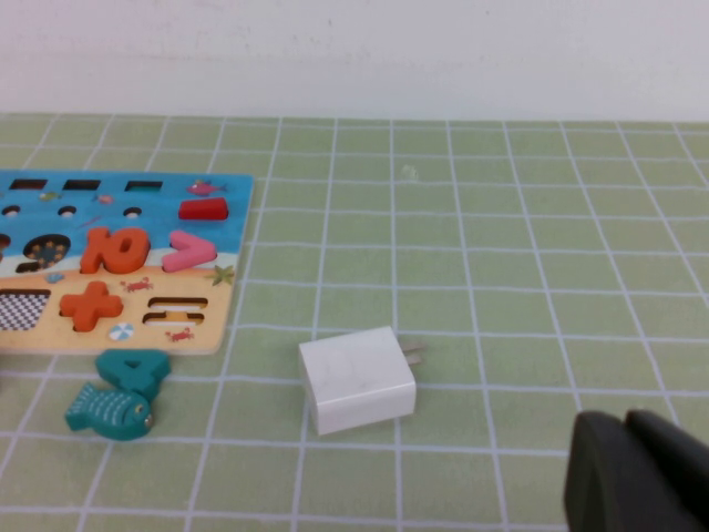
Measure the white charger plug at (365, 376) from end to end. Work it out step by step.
Physical size ~ 5.4 cm
Opposite edges: (308, 390), (409, 366)
Apparent size = sqrt((409 - 308)**2 + (390 - 366)**2) = 104 px
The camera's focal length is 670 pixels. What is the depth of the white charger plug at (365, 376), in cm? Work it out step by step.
Depth = focal length * physical size / apparent size = 670 * 5.4 / 104 = 34.8 cm
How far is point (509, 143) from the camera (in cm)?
56.9
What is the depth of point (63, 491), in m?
0.328
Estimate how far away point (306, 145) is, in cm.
56.1
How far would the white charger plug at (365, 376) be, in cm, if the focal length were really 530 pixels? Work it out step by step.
Depth = focal length * physical size / apparent size = 530 * 5.4 / 104 = 27.5 cm
